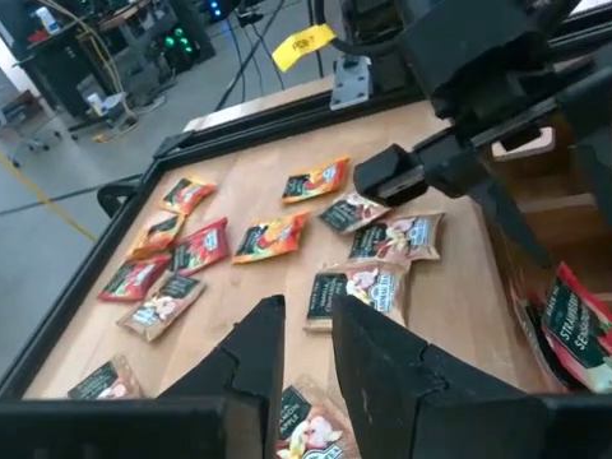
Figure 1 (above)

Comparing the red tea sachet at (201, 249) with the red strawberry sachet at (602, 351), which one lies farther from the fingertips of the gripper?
the red tea sachet
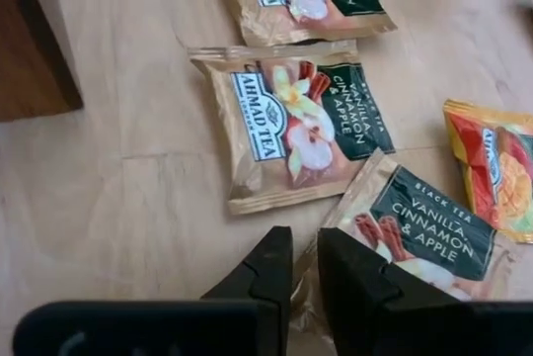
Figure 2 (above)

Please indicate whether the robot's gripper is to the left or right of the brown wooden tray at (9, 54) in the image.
right
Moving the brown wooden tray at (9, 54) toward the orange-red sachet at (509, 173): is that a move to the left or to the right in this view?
right
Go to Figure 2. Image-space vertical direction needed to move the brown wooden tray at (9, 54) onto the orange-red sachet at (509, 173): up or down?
down
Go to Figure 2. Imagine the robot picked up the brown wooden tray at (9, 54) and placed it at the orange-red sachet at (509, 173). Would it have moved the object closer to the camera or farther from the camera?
farther
